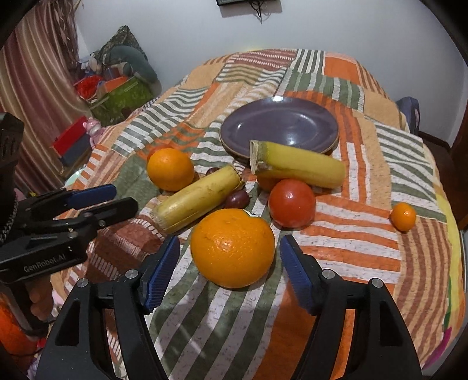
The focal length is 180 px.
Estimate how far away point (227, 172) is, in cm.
19.5
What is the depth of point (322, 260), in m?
0.133
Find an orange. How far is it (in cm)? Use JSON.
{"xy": [233, 244], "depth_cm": 11.6}
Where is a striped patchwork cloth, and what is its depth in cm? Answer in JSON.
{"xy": [208, 331], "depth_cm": 10.6}
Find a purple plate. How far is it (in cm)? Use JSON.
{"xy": [299, 123], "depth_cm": 26.5}
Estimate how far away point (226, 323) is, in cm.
11.1
